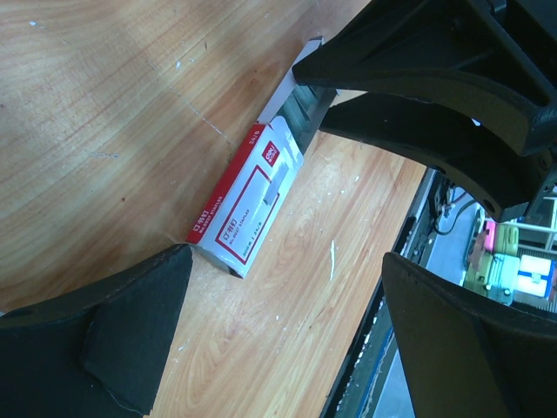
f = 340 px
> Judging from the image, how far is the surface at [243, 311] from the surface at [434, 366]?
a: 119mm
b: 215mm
a: 119mm
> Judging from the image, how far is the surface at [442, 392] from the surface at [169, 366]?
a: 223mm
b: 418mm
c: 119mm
c: 119mm
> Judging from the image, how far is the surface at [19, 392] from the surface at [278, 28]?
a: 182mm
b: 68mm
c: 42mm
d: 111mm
a: 182mm
